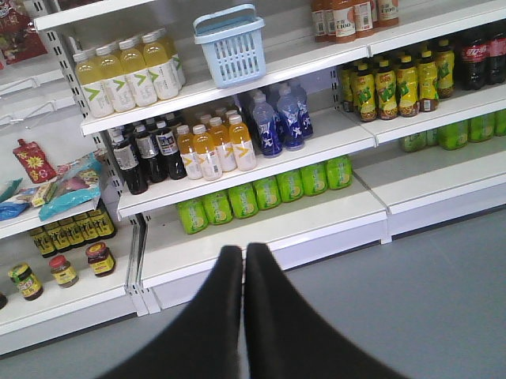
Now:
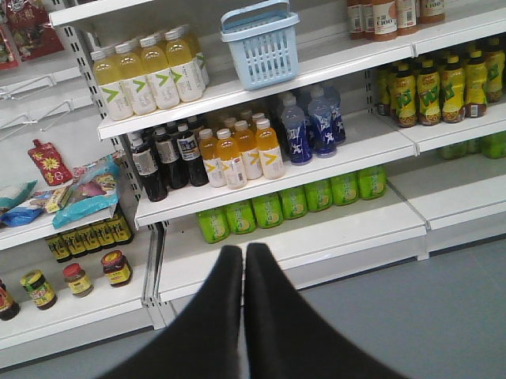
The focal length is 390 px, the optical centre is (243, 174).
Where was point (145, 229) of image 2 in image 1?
[128, 224]
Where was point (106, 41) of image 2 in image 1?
[87, 44]
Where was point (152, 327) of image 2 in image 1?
[135, 313]
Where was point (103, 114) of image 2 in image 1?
[85, 114]
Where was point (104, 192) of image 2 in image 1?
[88, 185]
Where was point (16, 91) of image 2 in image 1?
[1, 92]
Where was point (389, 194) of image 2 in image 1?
[355, 184]
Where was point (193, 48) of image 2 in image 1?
[169, 50]
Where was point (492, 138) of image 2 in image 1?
[446, 131]
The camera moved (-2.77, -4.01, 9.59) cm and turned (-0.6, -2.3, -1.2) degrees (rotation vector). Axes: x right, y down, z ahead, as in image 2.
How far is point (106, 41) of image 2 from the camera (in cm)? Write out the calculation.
In image 1: (87, 44)
Lens distortion: small
With the camera's turn undone = (87, 44) rotated by (0.6, 2.3, 1.2) degrees = (107, 38)
Shift in y = 38 - 41 = -3 px, too small to triangulate
Estimated depth: about 130.9 cm
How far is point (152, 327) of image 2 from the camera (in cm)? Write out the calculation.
In image 1: (135, 313)
Lens distortion: small
With the camera's turn undone = (135, 313) rotated by (0.6, 2.3, 1.2) degrees = (149, 305)
Shift in y = 305 - 327 = -22 px
Pixels from centre = 305 - 174 = 131 px
Depth = (focal length * move down - pixels from centre * move ahead) / shift = (390 * (-4.01) - 131 * 9.59) / (-22) = (-1563.9 - 1256.29) / (-22) = -2820.19 / (-22) = 128.2 cm
